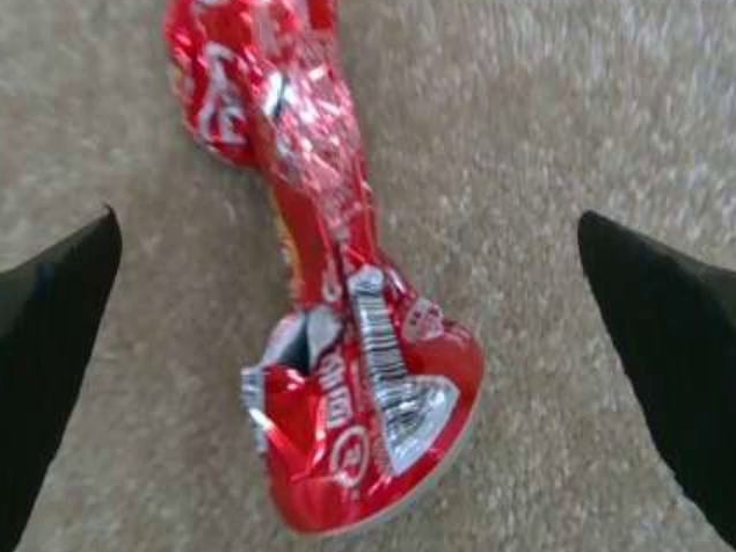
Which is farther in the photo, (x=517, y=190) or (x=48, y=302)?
(x=517, y=190)

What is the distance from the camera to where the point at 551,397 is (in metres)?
0.181

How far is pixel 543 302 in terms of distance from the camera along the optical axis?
186mm

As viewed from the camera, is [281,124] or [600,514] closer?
[281,124]

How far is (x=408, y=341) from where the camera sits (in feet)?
0.467

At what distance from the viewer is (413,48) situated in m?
0.191

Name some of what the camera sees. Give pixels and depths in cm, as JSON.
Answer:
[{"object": "red wrapper", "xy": [317, 281], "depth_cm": 14.4}]

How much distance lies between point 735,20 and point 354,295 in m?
0.171

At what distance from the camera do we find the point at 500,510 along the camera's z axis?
0.174m

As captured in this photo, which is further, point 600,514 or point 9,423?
point 600,514

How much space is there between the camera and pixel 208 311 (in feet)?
0.546

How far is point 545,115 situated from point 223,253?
0.371 ft

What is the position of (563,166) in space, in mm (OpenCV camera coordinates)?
(64, -28, 194)

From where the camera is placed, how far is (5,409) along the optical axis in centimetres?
7.4

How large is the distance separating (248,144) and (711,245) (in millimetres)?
155

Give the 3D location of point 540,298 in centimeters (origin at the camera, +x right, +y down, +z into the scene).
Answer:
(5.4, 0.5, 18.6)

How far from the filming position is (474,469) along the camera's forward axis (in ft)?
0.571

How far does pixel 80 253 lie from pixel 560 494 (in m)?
0.145
